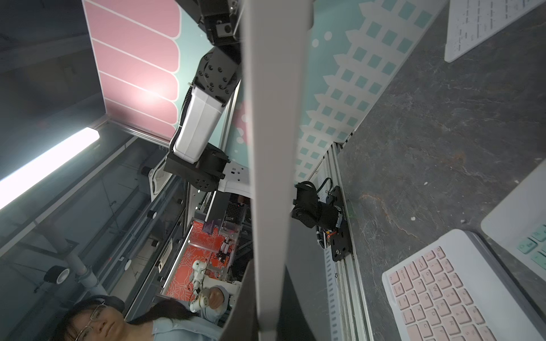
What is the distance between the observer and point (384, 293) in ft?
1.096

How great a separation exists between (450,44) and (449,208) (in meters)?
0.294

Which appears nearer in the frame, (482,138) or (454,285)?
(454,285)

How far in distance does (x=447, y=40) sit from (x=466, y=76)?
0.106 metres

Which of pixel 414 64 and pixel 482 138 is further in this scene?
pixel 414 64

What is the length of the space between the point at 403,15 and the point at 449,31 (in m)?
0.162

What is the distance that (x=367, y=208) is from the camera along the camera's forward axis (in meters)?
0.441

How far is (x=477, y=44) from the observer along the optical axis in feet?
1.023

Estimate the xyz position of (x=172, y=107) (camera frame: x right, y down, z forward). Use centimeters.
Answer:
(-37.8, -21.2, 75.5)

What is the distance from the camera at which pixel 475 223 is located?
242 millimetres

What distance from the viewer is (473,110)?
11.28 inches

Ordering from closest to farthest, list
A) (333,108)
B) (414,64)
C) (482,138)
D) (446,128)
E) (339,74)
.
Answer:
(482,138) < (446,128) < (414,64) < (339,74) < (333,108)

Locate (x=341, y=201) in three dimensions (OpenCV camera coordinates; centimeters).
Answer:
(21.0, 9.7, 54.5)

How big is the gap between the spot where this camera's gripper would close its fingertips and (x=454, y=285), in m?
0.287

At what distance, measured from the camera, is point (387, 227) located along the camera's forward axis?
1.213 feet

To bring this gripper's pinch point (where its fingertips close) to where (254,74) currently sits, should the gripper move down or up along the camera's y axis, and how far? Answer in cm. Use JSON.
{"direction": "up", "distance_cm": 6.6}

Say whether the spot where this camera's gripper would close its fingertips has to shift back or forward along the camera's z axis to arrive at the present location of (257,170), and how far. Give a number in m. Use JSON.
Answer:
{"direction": "back", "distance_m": 0.053}

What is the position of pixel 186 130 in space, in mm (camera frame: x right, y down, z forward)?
(-151, -60, 355)

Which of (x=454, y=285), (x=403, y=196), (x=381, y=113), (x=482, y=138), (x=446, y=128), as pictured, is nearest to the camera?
(x=454, y=285)

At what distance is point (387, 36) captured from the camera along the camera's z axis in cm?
51.8

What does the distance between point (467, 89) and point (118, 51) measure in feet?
3.068

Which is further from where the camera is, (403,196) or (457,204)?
(403,196)

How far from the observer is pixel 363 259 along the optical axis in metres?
0.405

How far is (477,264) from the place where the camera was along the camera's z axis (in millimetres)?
224

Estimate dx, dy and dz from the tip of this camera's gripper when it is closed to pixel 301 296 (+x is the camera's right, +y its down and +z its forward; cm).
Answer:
(10.3, 33.8, 51.0)

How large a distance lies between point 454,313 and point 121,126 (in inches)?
42.78

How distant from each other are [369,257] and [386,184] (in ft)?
0.483
